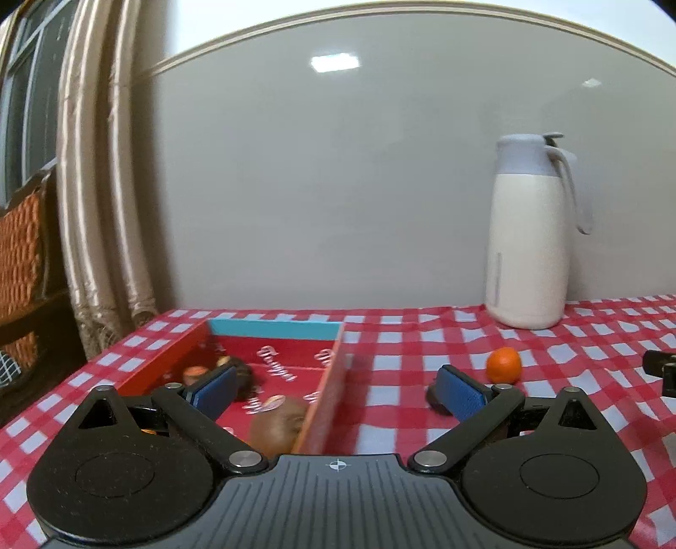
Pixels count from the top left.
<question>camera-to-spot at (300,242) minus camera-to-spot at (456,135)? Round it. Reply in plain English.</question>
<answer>My estimate is 11 centimeters.</answer>
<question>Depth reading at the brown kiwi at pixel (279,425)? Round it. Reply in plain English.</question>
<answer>The depth is 19 centimeters.</answer>
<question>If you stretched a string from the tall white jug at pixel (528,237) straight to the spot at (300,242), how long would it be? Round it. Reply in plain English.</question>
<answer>I get 37 centimeters.</answer>
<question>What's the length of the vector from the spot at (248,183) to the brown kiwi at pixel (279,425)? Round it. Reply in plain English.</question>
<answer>Around 46 centimeters, point to point.</answer>
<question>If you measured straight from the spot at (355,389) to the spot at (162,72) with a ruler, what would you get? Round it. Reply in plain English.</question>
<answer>I get 73 centimeters.</answer>
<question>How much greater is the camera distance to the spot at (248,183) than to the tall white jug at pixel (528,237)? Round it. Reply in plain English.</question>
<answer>Just about 19 centimeters.</answer>
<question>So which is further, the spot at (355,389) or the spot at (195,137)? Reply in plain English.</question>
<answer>It would be the spot at (195,137).</answer>
